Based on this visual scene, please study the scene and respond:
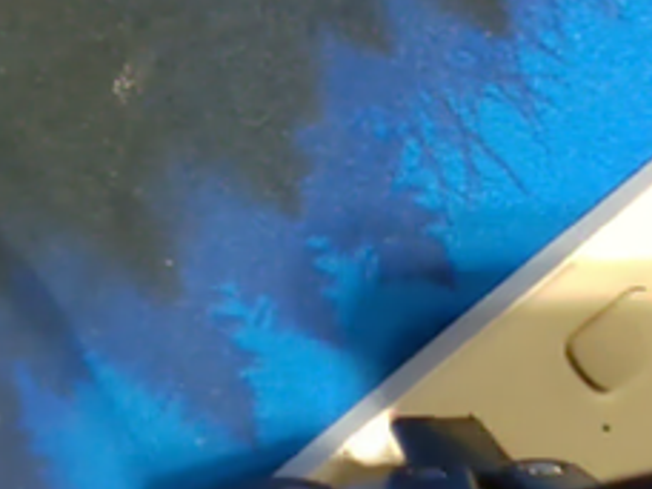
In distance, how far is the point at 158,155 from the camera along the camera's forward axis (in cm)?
24.5

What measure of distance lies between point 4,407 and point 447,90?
10.4cm

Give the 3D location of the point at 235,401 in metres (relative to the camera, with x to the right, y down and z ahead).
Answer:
(-0.017, 0.030, 0.249)

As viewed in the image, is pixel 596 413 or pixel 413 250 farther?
pixel 413 250

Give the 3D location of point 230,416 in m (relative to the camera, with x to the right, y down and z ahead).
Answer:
(-0.018, 0.033, 0.249)

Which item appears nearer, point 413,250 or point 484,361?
point 484,361

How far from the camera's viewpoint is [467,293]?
0.25 m

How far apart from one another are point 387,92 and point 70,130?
0.06 meters

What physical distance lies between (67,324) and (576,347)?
94 millimetres

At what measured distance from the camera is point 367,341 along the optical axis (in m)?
0.25

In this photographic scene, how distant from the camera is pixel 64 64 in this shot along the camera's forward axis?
0.24m

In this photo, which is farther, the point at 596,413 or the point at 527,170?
the point at 527,170

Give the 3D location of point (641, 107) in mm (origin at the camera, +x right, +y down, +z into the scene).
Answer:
(61, -27, 254)

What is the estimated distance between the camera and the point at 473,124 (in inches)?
9.89

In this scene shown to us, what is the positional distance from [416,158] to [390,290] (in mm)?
26

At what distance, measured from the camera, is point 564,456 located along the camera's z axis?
0.23m

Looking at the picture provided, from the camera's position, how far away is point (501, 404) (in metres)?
0.23

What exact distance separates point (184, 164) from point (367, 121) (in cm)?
3.6

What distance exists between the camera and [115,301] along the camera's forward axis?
246 millimetres

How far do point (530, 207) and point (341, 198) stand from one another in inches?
1.43

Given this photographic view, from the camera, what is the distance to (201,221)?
247 millimetres
